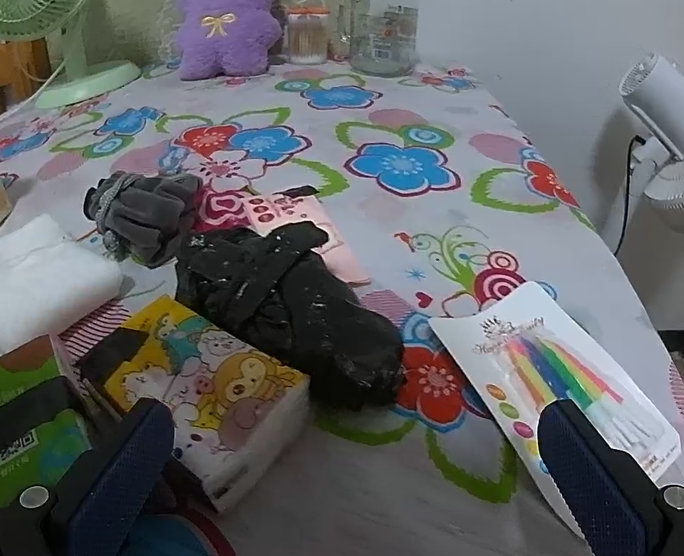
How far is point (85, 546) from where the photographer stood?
0.198ft

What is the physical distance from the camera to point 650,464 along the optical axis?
0.401ft

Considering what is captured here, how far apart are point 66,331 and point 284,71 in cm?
45.1

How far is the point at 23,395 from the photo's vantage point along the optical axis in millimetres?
120

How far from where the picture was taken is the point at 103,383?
0.428 feet

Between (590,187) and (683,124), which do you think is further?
(590,187)

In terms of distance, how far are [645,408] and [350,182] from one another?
0.215 meters

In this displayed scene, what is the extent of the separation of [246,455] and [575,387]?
12.0 cm

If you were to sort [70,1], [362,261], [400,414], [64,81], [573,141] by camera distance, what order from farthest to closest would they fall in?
[573,141] → [64,81] → [70,1] → [362,261] → [400,414]

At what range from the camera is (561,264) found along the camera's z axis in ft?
0.716

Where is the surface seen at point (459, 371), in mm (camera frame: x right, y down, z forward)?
(46, 37, 165)

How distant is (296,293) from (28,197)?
0.267 m

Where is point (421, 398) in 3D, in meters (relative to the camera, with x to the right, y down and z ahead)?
(0.029, 0.044, 0.155)

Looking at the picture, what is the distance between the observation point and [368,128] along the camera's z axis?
355 millimetres

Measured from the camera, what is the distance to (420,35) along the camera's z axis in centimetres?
58.6

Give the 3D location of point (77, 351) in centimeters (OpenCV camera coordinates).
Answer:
(-11.7, 3.2, 16.7)

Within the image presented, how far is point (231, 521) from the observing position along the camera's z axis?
11.8 centimetres

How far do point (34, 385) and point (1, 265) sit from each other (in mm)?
92

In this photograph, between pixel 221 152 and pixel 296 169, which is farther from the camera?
pixel 221 152

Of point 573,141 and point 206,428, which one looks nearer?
point 206,428

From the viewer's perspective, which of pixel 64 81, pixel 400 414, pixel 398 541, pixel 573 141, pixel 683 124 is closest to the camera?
pixel 398 541

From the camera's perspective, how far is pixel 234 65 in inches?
19.44
